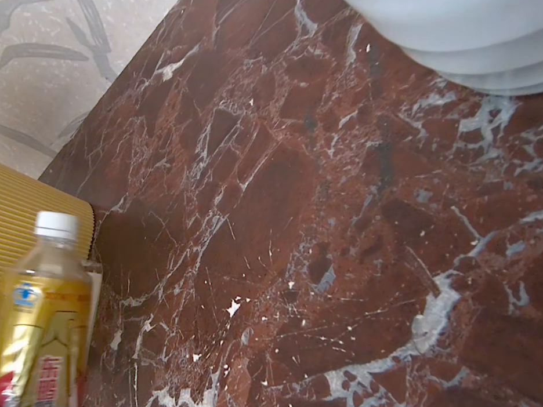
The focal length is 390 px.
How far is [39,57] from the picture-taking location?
524 mm

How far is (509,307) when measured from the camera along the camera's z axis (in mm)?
199

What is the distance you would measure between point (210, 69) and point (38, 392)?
31.8 centimetres

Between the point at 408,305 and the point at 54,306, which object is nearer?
the point at 408,305

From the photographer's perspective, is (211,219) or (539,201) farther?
(211,219)

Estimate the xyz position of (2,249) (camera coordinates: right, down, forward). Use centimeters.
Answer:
(-28.3, 4.6, 36.2)

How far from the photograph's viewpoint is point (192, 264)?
1.092ft

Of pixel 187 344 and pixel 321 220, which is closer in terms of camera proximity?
pixel 321 220

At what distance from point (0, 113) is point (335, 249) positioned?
23.82 inches

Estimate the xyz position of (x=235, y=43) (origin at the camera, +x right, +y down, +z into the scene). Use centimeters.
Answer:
(-3.9, -14.8, 38.9)

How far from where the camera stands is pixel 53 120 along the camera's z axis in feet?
2.001

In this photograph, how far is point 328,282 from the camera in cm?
25.3

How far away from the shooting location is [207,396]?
280 millimetres

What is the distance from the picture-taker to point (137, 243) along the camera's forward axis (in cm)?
39.4

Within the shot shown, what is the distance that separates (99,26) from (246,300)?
17.37 inches

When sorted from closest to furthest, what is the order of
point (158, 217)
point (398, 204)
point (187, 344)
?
point (398, 204) < point (187, 344) < point (158, 217)

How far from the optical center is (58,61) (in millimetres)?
539

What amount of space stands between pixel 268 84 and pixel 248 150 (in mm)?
57

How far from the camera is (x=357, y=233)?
9.93 inches

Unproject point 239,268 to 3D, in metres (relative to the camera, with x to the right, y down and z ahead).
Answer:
(-0.027, 0.046, 0.299)

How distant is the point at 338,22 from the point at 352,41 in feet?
0.085

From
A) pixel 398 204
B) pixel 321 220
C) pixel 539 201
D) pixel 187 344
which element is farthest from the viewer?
pixel 187 344

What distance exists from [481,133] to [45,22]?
53.3 centimetres
